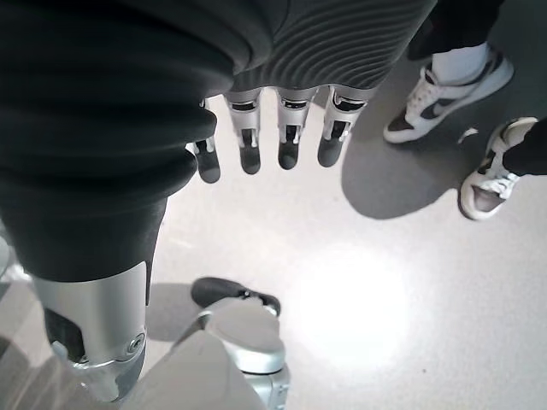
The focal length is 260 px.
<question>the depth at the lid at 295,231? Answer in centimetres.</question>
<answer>I can't spot any lid.</answer>
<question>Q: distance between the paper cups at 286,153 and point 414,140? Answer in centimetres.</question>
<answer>I can't tell, because I don't see any paper cups.</answer>
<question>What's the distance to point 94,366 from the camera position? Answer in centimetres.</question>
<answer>6.0 cm.</answer>
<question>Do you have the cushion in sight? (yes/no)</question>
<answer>No.</answer>
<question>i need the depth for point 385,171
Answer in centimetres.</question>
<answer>66.0 cm.</answer>
